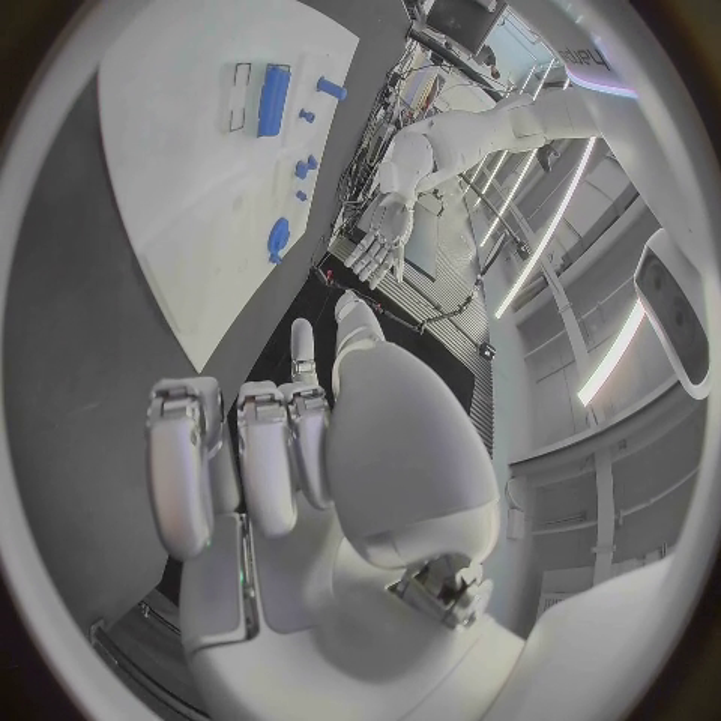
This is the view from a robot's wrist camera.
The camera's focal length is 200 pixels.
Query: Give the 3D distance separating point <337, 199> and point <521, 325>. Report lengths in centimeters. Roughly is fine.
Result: 331 cm
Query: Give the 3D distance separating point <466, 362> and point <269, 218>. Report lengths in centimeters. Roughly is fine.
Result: 166 cm
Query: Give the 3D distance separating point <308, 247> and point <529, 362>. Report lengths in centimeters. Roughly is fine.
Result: 316 cm
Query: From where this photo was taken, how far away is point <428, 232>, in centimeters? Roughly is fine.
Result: 86 cm
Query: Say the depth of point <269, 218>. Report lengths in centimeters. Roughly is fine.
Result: 31 cm
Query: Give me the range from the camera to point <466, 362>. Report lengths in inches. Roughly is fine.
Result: 60 in
